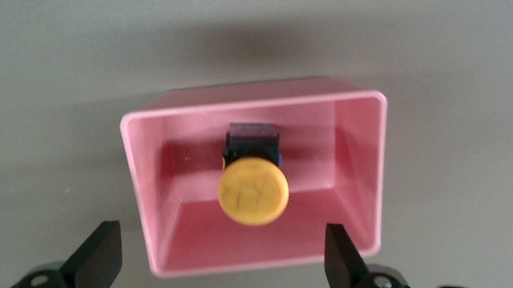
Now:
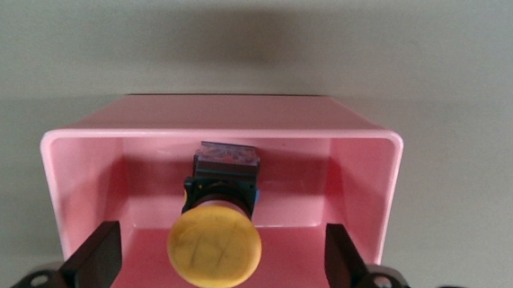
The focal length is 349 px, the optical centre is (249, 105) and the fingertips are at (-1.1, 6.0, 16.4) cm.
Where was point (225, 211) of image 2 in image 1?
[258, 162]
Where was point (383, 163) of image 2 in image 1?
[374, 119]
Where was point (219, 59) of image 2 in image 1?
[238, 55]
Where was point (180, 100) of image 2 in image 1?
[211, 90]
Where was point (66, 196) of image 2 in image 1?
[139, 167]
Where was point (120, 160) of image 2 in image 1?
[166, 145]
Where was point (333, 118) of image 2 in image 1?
[332, 89]
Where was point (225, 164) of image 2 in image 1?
[252, 137]
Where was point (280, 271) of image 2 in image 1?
[304, 223]
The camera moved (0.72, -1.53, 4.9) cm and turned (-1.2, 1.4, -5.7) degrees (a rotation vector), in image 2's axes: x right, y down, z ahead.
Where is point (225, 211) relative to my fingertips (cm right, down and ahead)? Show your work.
In image 1: (258, 162)
Lens distortion: small
With the camera's turn undone = (258, 162) rotated by (1.2, -1.4, 5.7) degrees = (244, 155)
Parallax in y = 155 - 211 = -56 px
Pixels from centre = 155 - 105 = 50 px
Depth = (focal length * move down - pixels from centre * move ahead) / parallax = (349 * (-1.53) - 50 * 4.9) / (-56) = (-533.97 - 245) / (-56) = -778.97 / (-56) = 13.9 cm
Right of the camera = (x - centre x) * depth / focal length = (225 - 249) * 13.9 / 349 = -1.0 cm
Down from the camera = (y - centre y) * depth / focal length = (211 - 105) * 13.9 / 349 = 4.2 cm
From the fingertips = (right, down, depth) - fingertips = (-1.0, 4.2, 13.9) - (-1.1, 6.0, 16.4) = (0.1, -1.8, -2.5) cm
Between the fingers? no
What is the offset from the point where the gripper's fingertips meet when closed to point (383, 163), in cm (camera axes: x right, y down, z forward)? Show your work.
In image 1: (374, 119)
Lens distortion: small
With the camera's turn undone = (374, 119) rotated by (1.2, -1.4, 5.7) degrees = (363, 123)
Parallax in y = 123 - 163 = -40 px
Pixels from centre = 123 - 105 = 18 px
Depth = (focal length * move down - pixels from centre * move ahead) / parallax = (349 * (-1.53) - 18 * 4.9) / (-40) = (-533.97 - 88.2) / (-40) = -622.17 / (-40) = 15.6 cm
Right of the camera = (x - centre x) * depth / focal length = (383 - 249) * 15.6 / 349 = 6.0 cm
Down from the camera = (y - centre y) * depth / focal length = (163 - 105) * 15.6 / 349 = 2.6 cm
From the fingertips = (right, down, depth) - fingertips = (6.0, 2.6, 15.6) - (-1.1, 6.0, 16.4) = (7.1, -3.4, -0.8) cm
Between the fingers? no
